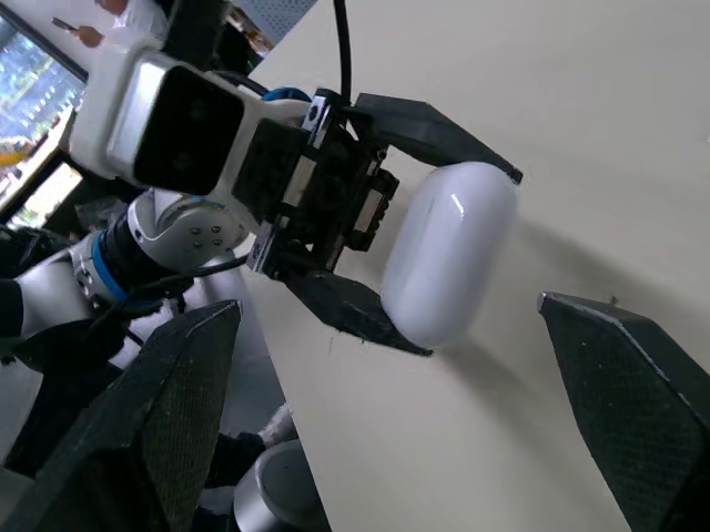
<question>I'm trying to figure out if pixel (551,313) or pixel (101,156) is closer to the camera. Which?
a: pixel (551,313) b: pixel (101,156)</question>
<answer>a</answer>
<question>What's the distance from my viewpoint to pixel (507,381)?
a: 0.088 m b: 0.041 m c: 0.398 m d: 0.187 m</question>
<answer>d</answer>
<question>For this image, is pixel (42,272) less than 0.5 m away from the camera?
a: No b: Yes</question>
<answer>b</answer>
